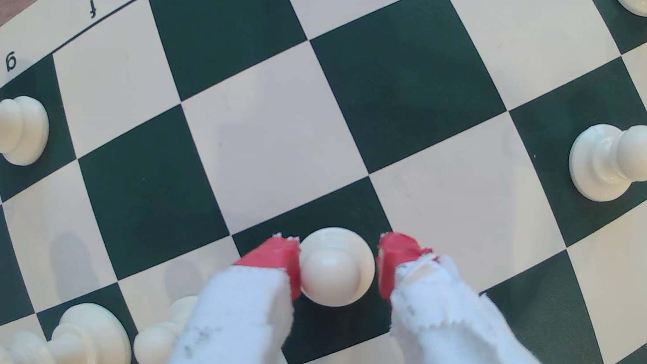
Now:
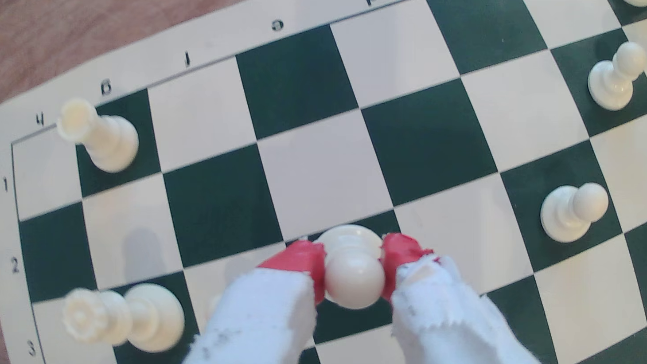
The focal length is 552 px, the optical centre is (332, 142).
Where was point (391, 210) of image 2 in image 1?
[366, 178]
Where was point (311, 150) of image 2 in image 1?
[250, 105]
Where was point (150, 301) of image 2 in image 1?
[82, 329]
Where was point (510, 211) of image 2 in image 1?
[528, 163]
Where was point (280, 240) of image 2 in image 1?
[225, 233]
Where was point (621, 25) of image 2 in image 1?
out of view
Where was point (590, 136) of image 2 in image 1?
[621, 52]
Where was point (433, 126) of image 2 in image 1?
[412, 54]
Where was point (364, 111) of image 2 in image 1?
[314, 42]
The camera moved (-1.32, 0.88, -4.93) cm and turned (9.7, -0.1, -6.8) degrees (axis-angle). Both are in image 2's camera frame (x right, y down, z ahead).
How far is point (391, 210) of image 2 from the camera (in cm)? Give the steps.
In image 1: (366, 178)
Lens distortion: small
With the camera's turn undone = (366, 178) rotated by (-9.7, 0.1, 6.8) degrees = (358, 278)
Disparity in y = 278 - 210 = 68 px
Pixels from centre = 278 - 142 = 136 px
Depth = (focal length * move down - pixels from centre * move ahead) / disparity = (552 * 0.88 - 136 * (-4.93)) / 68 = (485.76 - (-670.48)) / 68 = 1156.24 / 68 = 17.0 cm
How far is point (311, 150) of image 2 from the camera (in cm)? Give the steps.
In image 1: (250, 105)
Lens distortion: small
With the camera's turn undone = (250, 105) rotated by (-9.7, 0.1, 6.8) degrees = (250, 189)
Disparity in x = 250 - 311 = -61 px
Pixels from centre = 250 - 332 = -82 px
Depth = (focal length * move right - pixels from centre * move ahead) / disparity = (552 * (-1.32) - (-82) * (-4.93)) / (-61) = (-728.64 - 404.26) / (-61) = -1132.9 / (-61) = 18.6 cm
